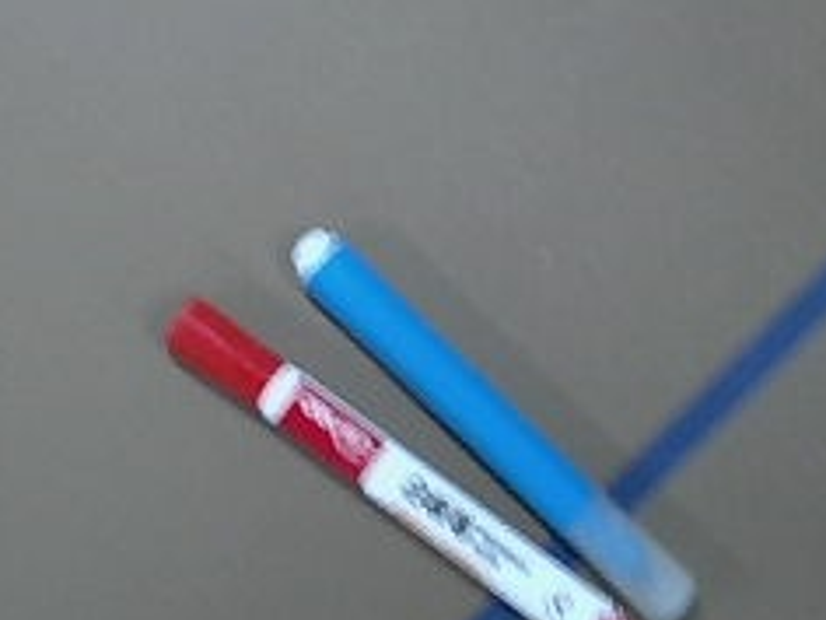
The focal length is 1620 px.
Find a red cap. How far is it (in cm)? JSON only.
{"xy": [211, 345], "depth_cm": 42.2}
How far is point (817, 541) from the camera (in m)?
0.421
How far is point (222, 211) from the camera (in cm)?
43.1
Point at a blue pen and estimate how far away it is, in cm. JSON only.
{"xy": [344, 281], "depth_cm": 41.8}
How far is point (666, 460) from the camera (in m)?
0.423
